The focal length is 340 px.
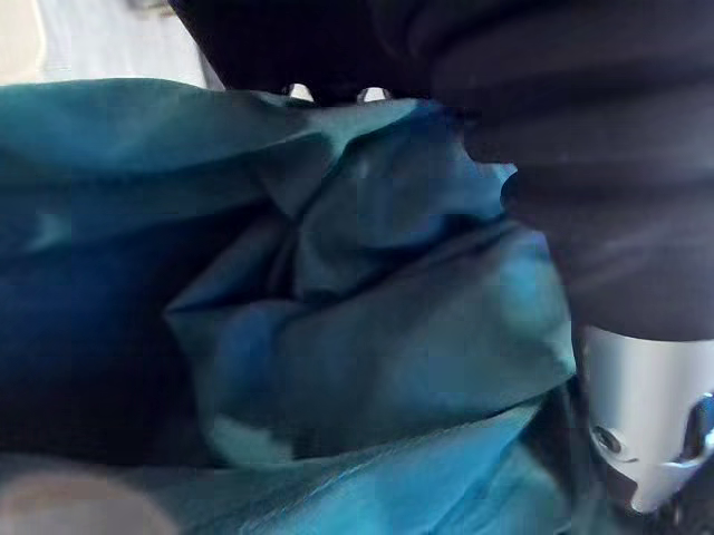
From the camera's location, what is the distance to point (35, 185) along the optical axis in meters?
0.09

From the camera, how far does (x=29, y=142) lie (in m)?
0.08

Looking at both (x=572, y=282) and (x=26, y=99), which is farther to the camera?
(x=26, y=99)

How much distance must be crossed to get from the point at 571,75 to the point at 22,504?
0.16 meters

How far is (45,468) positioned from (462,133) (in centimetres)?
14.6

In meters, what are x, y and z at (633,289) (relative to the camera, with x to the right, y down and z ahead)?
(0.060, 0.003, 0.075)

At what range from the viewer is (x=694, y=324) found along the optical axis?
0.06 metres

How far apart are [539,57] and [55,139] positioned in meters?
0.11

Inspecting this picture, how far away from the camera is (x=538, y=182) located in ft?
0.23

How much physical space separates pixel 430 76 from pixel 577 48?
1.15 inches

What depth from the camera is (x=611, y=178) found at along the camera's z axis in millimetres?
68

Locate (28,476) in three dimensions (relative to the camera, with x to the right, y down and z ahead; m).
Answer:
(-0.074, 0.044, 0.071)

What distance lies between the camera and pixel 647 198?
0.214 ft

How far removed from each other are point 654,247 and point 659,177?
0.01 metres

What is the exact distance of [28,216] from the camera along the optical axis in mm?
92

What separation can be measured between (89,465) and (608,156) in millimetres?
141

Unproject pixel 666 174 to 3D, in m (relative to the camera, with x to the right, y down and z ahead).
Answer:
(0.056, -0.019, 0.062)

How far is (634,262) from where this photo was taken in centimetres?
7.3

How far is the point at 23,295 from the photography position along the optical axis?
0.08 metres

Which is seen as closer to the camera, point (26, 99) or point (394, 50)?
point (394, 50)
